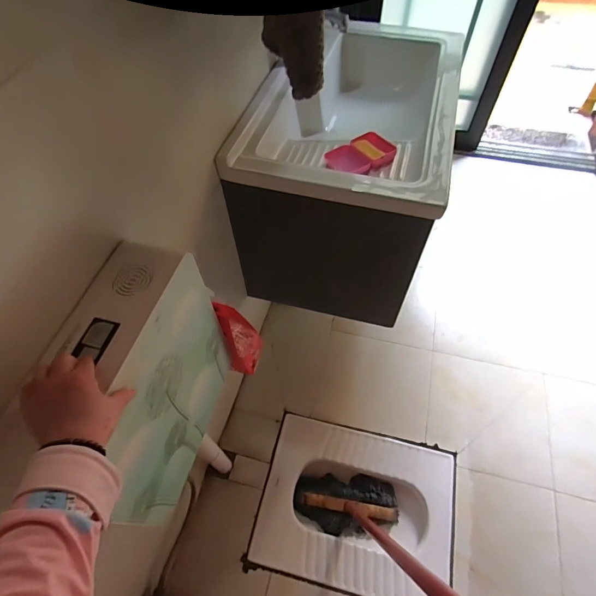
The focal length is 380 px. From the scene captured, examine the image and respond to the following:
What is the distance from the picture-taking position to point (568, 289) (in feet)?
6.095

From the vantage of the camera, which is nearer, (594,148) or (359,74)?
(359,74)

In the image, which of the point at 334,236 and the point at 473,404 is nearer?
the point at 334,236

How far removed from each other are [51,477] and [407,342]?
1.314m

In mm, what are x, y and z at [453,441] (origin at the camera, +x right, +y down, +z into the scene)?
(529, 490, 1297)

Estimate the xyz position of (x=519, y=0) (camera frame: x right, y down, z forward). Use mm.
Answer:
(894, -1198, 1534)

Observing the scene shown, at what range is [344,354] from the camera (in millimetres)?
1486

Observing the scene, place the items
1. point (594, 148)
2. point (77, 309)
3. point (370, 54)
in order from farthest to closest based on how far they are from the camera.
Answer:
1. point (594, 148)
2. point (370, 54)
3. point (77, 309)

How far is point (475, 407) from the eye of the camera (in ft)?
4.420

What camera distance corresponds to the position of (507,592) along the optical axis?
1055 millimetres

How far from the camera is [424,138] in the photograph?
0.904 meters

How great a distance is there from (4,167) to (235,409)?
1072 millimetres

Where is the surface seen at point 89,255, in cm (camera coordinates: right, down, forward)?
(-30.2, -6.1, 55.1)

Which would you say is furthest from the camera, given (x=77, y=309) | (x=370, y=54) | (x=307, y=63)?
(x=370, y=54)

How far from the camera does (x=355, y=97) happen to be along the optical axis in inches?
54.48

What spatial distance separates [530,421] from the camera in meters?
1.294

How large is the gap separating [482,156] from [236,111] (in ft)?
5.516

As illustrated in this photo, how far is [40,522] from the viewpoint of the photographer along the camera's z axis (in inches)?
11.97

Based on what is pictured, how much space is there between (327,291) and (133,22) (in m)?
0.819

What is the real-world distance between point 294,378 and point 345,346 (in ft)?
0.764

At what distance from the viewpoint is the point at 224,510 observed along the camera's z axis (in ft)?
3.903

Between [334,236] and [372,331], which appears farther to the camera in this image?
[372,331]

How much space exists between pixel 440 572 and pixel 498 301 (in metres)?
1.507
